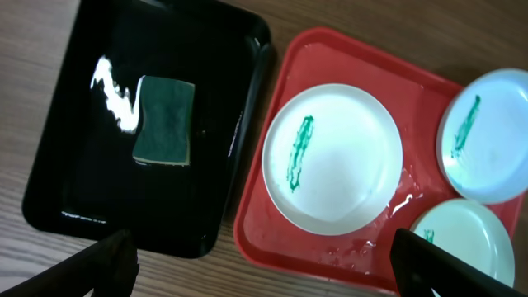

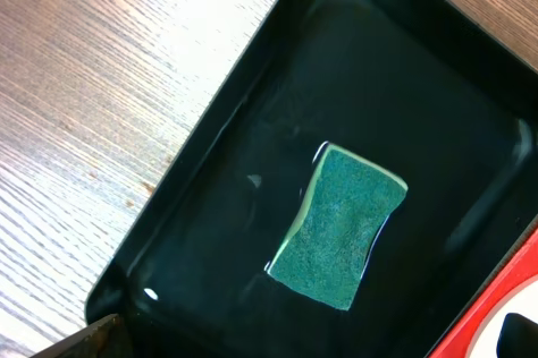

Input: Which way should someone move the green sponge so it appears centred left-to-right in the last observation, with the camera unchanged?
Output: Left.
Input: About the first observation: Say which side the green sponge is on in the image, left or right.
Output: Left.
